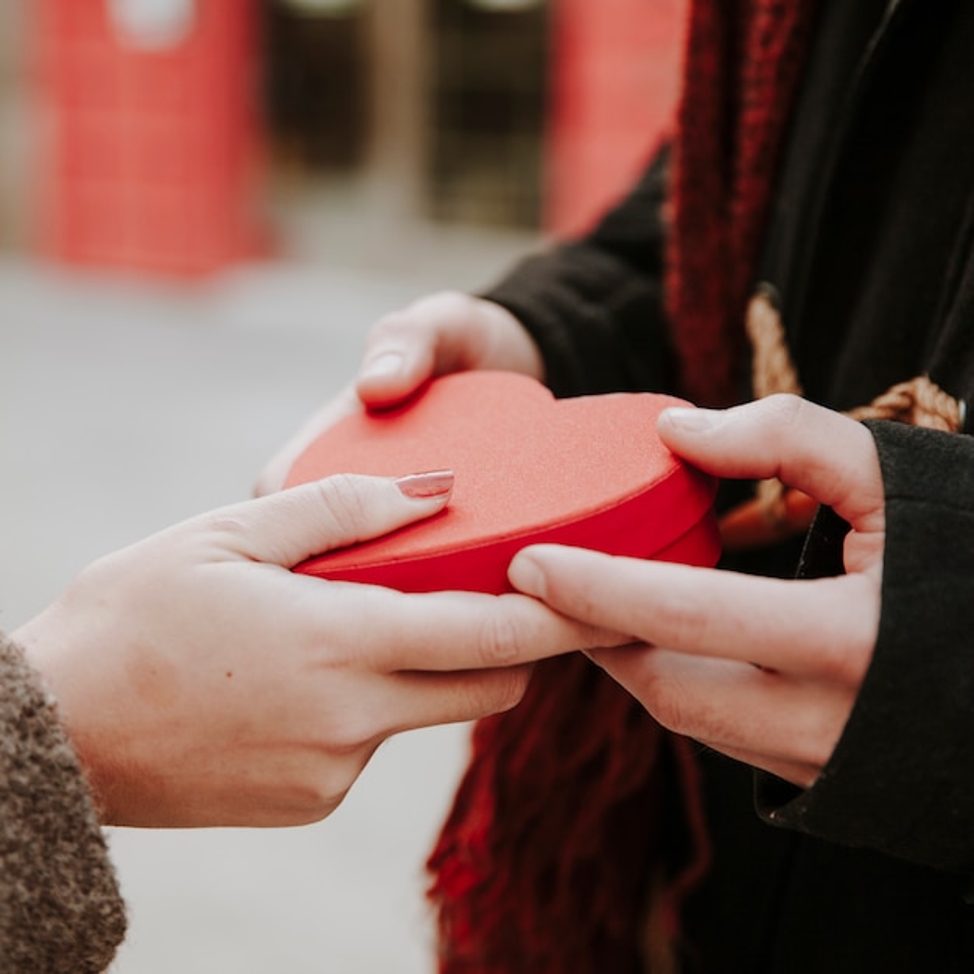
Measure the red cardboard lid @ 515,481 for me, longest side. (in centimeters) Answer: 12.5cm
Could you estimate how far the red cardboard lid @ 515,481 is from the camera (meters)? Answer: 0.551m
